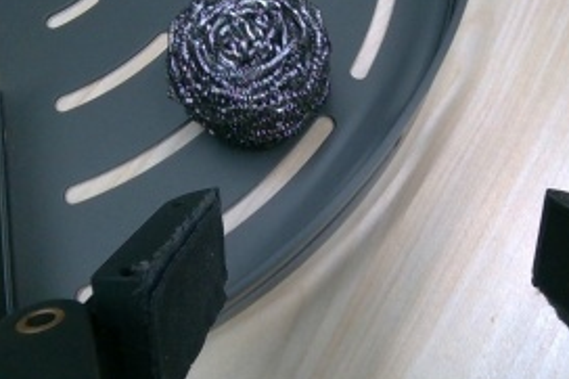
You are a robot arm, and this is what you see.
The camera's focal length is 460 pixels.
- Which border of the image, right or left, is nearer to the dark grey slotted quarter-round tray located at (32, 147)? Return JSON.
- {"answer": "left"}
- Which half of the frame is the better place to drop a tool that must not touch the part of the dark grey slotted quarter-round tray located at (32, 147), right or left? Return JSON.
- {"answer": "right"}
